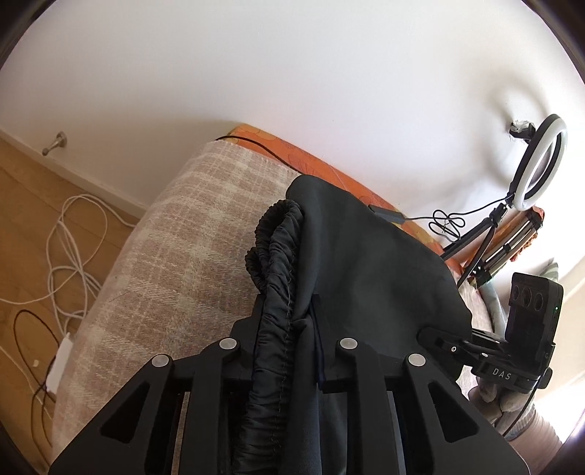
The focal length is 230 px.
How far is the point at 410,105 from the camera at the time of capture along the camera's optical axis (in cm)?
26.5

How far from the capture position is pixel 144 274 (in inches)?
4.71

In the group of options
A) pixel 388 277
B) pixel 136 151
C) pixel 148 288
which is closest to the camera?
pixel 148 288

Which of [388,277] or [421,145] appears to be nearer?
[388,277]

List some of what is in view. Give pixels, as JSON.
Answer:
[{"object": "elastic waistband", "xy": [277, 234]}]

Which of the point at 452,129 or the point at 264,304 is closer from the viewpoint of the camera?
the point at 264,304

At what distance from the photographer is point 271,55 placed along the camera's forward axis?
9.31 inches

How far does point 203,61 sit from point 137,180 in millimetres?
312

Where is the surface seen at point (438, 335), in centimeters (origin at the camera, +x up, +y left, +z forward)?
(-8.0, -12.9, 14.9)

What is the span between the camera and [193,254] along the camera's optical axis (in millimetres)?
144

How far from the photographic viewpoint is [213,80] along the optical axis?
0.878 feet

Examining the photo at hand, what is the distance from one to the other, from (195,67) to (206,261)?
31.6 centimetres

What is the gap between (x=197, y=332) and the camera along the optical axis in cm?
11.5

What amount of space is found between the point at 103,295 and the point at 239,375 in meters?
0.109

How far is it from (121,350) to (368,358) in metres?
0.122

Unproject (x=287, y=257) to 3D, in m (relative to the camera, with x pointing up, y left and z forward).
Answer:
(-0.007, 0.000, 0.102)

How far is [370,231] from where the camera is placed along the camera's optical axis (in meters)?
0.163

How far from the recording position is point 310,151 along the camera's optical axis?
354 millimetres
